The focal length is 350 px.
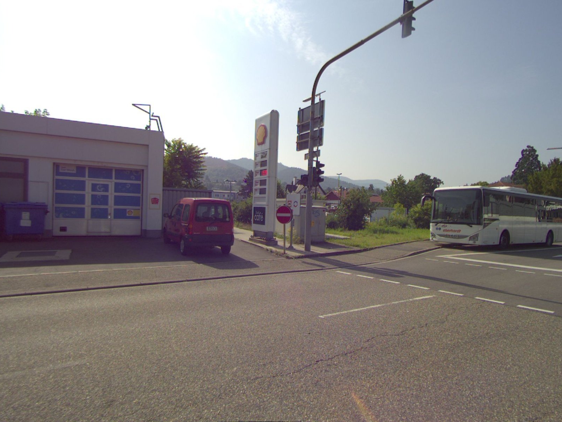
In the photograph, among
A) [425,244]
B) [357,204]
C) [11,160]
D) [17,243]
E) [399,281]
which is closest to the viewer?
[399,281]

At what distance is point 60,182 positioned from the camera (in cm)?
1325

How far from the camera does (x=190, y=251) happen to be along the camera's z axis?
11.3 meters

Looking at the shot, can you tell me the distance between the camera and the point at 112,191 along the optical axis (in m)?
14.2

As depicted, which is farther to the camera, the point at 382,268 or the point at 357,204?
the point at 357,204

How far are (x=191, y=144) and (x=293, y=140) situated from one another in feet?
33.5

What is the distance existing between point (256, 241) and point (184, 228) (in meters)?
3.75

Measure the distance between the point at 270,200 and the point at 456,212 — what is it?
32.3 ft

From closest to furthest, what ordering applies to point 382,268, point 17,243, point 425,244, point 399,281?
1. point 399,281
2. point 382,268
3. point 17,243
4. point 425,244

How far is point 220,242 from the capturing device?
1082 centimetres

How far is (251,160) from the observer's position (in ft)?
47.7

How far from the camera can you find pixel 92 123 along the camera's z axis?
13.1 meters

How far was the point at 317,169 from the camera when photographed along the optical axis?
483 inches

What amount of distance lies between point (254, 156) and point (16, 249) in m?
8.85

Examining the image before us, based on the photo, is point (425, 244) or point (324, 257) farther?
point (425, 244)

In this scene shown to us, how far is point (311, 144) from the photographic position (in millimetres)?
12580

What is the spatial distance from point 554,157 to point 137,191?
4502 centimetres

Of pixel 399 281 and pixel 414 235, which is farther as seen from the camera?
pixel 414 235

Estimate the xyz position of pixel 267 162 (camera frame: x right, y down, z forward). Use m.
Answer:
(-0.56, -1.83, 13.60)

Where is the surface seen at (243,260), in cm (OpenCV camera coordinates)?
(-111, 141, 1015)

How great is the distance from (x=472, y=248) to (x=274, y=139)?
1055 cm

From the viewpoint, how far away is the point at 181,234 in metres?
10.6

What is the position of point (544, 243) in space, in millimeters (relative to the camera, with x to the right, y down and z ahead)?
(15198, 1837, 20794)
